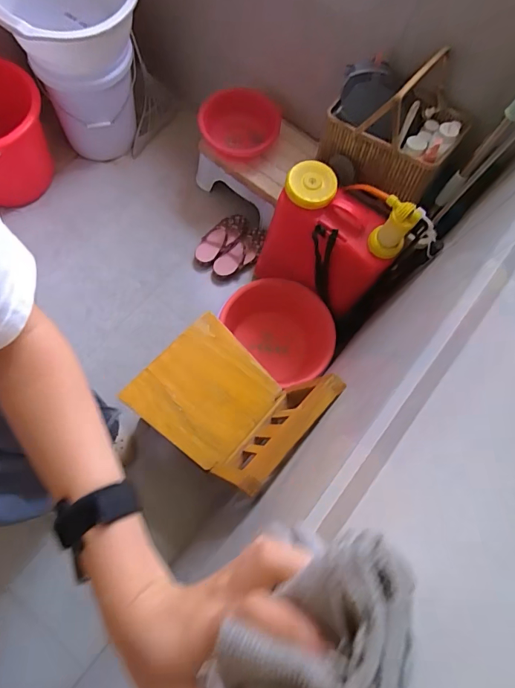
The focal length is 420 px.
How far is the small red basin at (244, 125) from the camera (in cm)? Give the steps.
Endpoints: (197, 122), (282, 122)
True size ≈ 26.3 cm
Size in the image = 282 − 197 = 85 px
Distance from the camera = focal length × true size / size in the image = 420 × 26.3 / 85 = 130.0 cm
